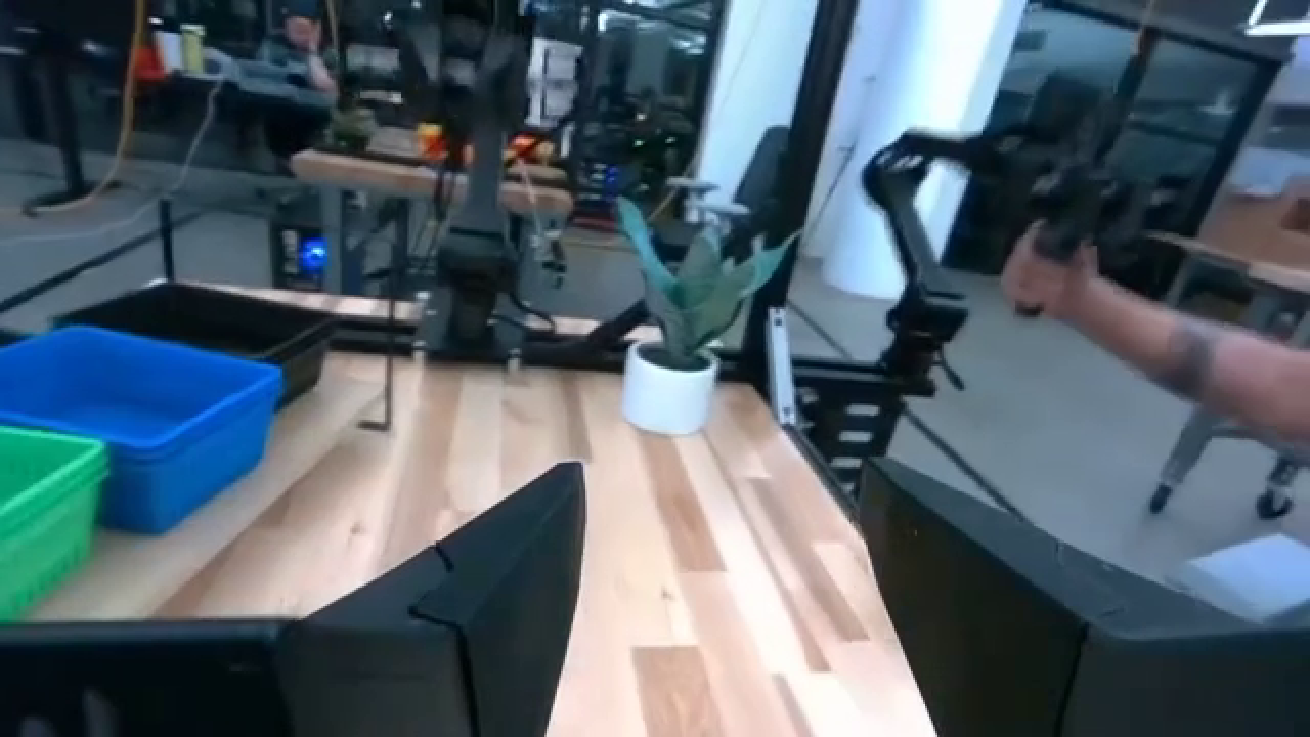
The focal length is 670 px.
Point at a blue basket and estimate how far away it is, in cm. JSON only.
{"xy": [170, 400], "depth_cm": 45.7}
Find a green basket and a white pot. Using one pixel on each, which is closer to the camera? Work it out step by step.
Green basket: at (52, 463), depth ≈ 34.3 cm
White pot: at (666, 396), depth ≈ 70.9 cm
Comparison: 34.3 < 70.9
Closer to the camera: green basket
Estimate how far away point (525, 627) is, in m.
0.07
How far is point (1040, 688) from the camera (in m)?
0.06
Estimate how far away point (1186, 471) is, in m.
3.03
